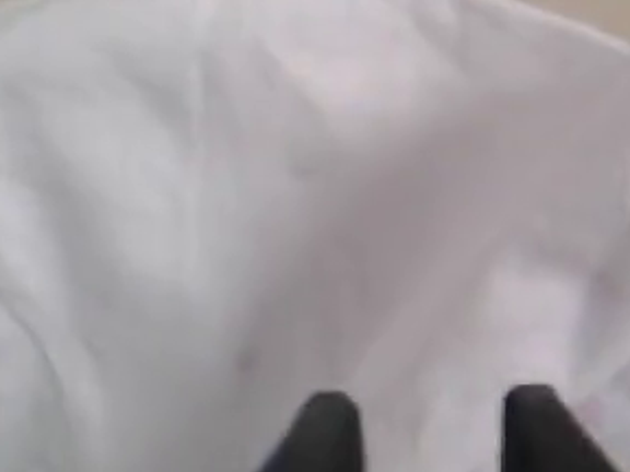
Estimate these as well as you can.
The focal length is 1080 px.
Camera-to-point at (176, 95) range, in meters?
0.188 m or so.
Camera-to-point at (217, 258) range, in meters?
0.195 m or so.
Camera-to-point at (357, 49) range, in meters?
0.179 m or so.
Camera-to-point at (480, 125) range, in meters?
0.173 m or so.
